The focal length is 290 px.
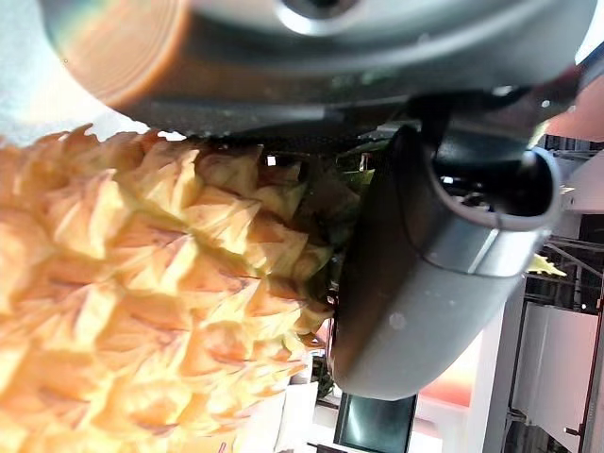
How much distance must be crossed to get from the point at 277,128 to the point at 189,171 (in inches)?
0.96

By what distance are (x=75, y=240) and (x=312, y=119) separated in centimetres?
6.2

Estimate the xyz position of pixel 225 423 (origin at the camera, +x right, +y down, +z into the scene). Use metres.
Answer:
(-0.026, 0.053, 0.083)

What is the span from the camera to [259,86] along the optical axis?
0.054m

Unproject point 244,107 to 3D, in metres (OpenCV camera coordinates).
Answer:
(-0.014, -0.028, 0.059)

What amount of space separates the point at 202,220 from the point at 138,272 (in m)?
0.019

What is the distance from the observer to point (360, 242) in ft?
0.227

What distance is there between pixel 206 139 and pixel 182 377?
62 mm

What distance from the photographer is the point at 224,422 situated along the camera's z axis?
0.083 m

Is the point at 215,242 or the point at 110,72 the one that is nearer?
the point at 110,72

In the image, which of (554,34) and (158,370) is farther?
(158,370)

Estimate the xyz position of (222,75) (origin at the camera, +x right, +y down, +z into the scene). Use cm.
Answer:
(-1.7, -3.0, 5.2)

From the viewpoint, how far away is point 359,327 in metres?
0.073

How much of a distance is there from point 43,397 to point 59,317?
0.018m

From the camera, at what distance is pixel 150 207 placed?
72 millimetres

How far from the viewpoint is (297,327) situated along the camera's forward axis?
82 mm

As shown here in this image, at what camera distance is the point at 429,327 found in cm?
6.7

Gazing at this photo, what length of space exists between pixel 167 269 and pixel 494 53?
0.262 ft

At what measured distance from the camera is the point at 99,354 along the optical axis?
0.067 m

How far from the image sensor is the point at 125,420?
0.230 ft
